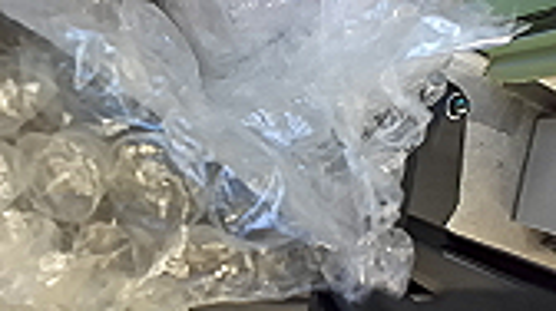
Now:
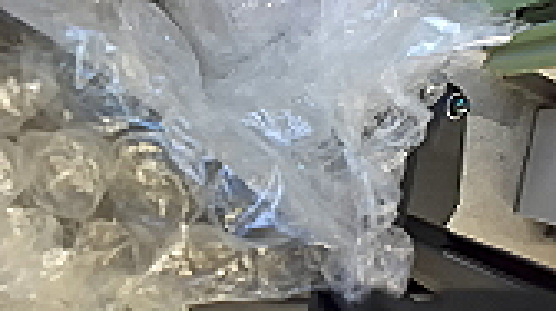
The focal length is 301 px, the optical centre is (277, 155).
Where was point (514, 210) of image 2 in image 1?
[512, 217]
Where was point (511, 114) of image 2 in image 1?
[510, 121]
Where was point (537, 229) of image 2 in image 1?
[533, 237]
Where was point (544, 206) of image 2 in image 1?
[541, 214]
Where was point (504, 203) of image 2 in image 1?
[501, 210]
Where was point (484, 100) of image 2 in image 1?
[484, 107]
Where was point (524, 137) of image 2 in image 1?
[523, 145]
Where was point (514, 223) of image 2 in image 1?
[511, 230]
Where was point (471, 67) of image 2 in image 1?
[472, 74]
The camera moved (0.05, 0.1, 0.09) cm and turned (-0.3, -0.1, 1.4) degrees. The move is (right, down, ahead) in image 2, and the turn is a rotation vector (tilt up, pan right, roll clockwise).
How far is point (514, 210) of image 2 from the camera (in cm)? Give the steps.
Same point in image 1: (512, 217)
Lens distortion: small
Without the rotation = (512, 217) rotated by (0.3, 0.1, -1.4) degrees = (514, 210)
Parallax in x = 514 - 514 = 0 px, too small to triangulate
Depth by eye ≈ 121.7 cm
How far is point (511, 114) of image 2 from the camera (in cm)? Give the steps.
Same point in image 1: (510, 121)
Lens distortion: small
Without the rotation = (510, 121) rotated by (0.3, 0.1, -1.4) degrees = (510, 114)
Parallax in x = 510 - 511 = -1 px, too small to triangulate
Depth by eye ≈ 114.9 cm
